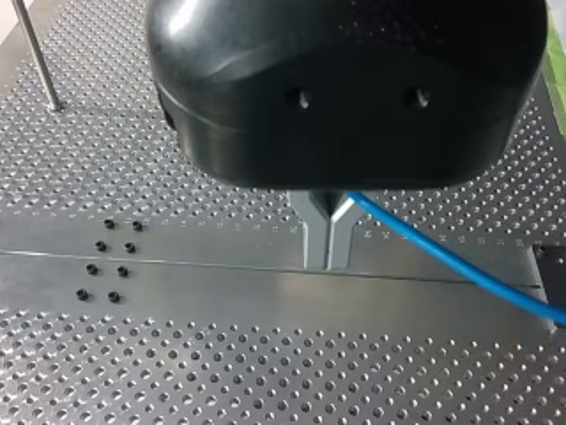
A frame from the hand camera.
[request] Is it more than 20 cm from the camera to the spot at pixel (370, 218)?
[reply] Yep
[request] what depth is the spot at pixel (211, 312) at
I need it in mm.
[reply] About 506 mm
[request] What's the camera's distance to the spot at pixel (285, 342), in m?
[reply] About 0.488 m
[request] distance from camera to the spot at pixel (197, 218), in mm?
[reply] About 585 mm
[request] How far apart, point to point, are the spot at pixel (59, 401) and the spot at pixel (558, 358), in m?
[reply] About 0.436 m
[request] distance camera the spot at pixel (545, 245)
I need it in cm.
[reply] About 56.3 cm
